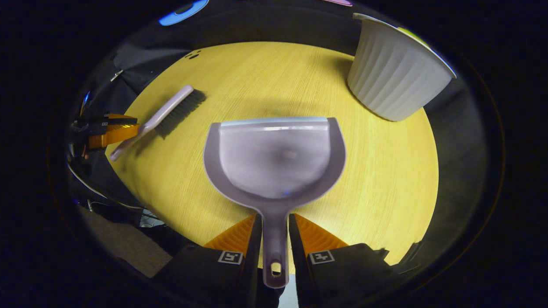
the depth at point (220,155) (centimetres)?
18.1 centimetres.
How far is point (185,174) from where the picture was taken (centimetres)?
18.8 centimetres.
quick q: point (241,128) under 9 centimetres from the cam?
No.
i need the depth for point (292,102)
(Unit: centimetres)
21.1 centimetres.
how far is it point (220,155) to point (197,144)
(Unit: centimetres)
5.7 centimetres.
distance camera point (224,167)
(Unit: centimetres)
18.0 centimetres.
